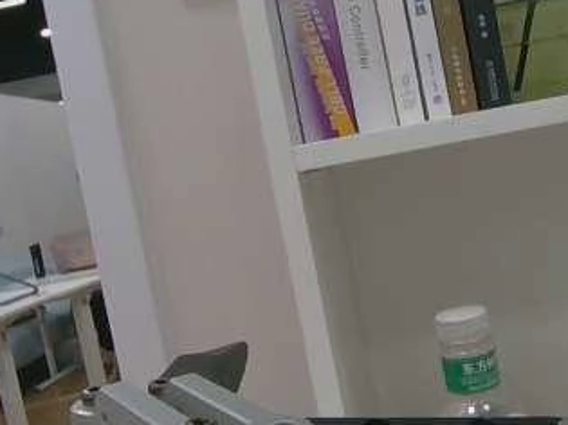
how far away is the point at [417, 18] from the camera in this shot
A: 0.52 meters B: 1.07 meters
A
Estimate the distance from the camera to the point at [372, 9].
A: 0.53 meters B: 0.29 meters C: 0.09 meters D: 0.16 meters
A
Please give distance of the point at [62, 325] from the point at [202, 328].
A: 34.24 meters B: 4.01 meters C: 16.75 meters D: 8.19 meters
B
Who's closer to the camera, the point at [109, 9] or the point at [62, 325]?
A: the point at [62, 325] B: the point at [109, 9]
B
